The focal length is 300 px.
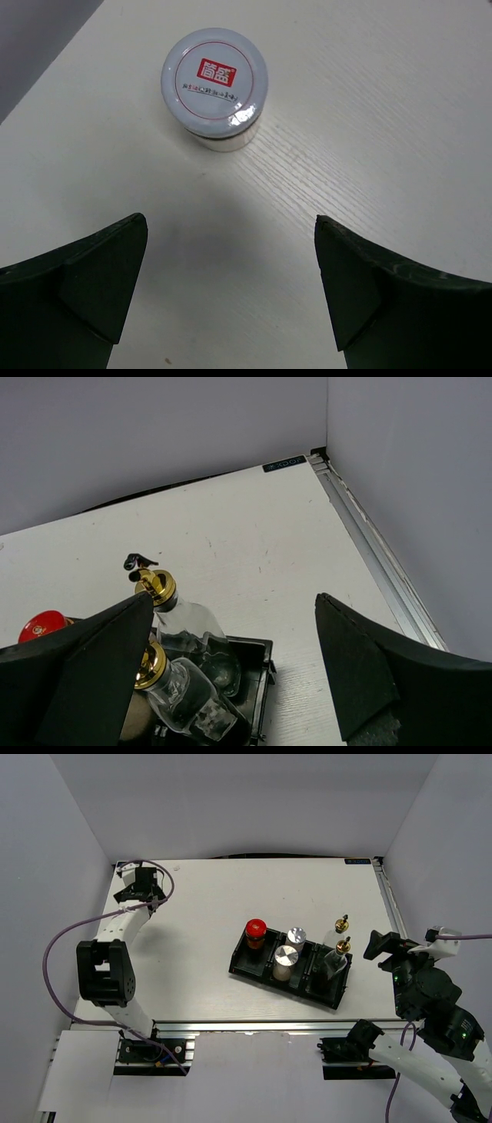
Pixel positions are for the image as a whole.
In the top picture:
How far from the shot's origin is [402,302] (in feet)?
0.22

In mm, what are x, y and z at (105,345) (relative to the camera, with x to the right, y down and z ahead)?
(-47, 55, 105)

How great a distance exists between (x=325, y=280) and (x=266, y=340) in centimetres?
16.8

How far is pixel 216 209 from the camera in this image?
0.870 ft

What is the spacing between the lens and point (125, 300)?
0.404ft

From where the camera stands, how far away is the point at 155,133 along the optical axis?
10.46 inches

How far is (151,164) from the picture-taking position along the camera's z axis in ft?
0.87

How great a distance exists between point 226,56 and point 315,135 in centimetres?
12.4

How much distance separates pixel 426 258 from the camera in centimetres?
26.4

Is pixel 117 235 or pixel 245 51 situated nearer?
pixel 117 235

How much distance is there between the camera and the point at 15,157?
0.27 meters

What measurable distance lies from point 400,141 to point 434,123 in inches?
1.33

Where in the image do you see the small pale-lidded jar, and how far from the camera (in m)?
(216, 85), 0.170 m

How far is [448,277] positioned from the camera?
74mm

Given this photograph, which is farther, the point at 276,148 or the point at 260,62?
the point at 276,148

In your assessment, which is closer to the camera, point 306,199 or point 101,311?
point 101,311

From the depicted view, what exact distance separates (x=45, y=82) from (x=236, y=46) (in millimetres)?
197

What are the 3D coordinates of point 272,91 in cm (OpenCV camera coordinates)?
(2.8, -8.5, 26.5)
